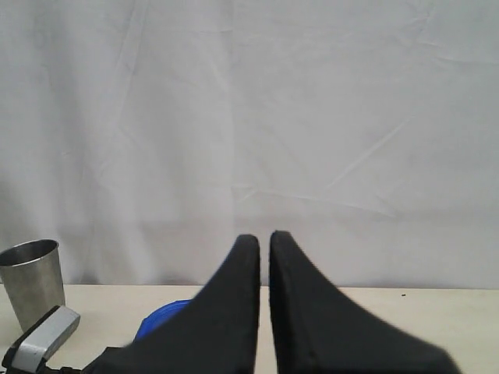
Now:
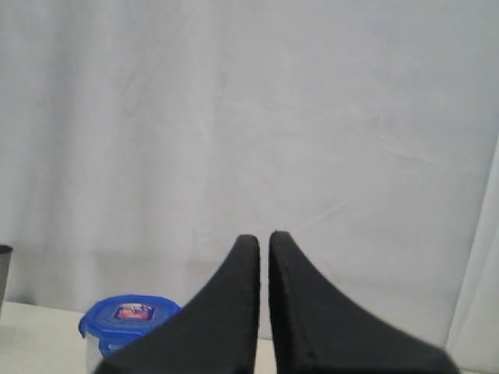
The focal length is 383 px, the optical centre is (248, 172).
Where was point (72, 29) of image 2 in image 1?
out of view
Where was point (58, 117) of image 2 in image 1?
[63, 95]
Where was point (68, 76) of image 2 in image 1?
[60, 48]
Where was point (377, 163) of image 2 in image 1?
[428, 76]
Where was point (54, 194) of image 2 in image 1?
[84, 176]
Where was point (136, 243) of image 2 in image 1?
[177, 210]
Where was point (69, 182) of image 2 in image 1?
[95, 162]
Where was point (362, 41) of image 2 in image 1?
out of view
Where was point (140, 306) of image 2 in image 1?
hidden
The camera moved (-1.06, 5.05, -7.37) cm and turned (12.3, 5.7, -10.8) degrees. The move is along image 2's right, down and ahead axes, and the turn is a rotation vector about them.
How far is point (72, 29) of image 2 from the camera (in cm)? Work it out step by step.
In image 1: out of view, so can't triangulate
Depth by eye ≈ 73.2 cm
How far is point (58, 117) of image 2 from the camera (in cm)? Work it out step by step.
In image 1: (63, 95)
Lens distortion: small
With the camera's turn undone = (63, 95) rotated by (-12.3, -5.7, 10.8) degrees = (31, 139)
Parallax in x = 31 - 58 = -27 px
Pixels from centre = 31 - 248 = -217 px
Depth = (focal length * move right - pixels from centre * move ahead) / parallax = (383 * (-1.06) - (-217) * (-7.37)) / (-27) = (-405.98 - 1599.29) / (-27) = -2005.27 / (-27) = 74.3 cm
